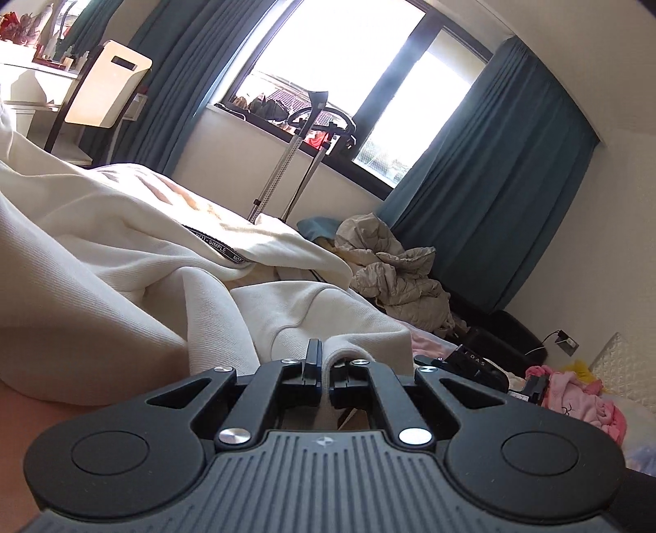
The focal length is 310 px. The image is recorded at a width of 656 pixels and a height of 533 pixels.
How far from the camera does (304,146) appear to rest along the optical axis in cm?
164.0

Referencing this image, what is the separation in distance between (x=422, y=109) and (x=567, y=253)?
4.483ft

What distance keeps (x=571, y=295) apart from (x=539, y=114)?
3.917 ft

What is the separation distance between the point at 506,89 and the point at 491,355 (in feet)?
5.137

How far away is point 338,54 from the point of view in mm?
1554

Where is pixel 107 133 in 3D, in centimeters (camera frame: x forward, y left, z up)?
(96.9, 92.7, 60.1)

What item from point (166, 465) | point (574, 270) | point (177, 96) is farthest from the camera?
point (574, 270)

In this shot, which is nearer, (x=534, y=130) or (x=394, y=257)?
(x=394, y=257)

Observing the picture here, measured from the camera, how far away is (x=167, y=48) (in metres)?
1.207

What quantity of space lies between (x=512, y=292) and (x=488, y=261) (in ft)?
1.194

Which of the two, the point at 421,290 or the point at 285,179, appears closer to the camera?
the point at 421,290

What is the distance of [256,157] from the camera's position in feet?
5.125

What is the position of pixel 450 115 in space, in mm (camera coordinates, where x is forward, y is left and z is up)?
(1510, -733, 921)

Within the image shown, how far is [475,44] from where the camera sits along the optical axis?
4.794ft

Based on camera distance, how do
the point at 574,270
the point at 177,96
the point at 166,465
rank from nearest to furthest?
the point at 166,465 < the point at 177,96 < the point at 574,270

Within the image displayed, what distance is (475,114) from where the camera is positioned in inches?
57.95

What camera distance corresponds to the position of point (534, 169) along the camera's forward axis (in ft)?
5.280

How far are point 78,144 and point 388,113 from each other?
1873 millimetres

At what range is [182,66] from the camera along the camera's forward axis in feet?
4.122

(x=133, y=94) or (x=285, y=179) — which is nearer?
(x=133, y=94)

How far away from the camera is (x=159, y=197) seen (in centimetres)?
42.3

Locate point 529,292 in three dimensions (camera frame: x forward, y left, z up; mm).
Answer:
(1818, -1442, -133)

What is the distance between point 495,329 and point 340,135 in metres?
1.573
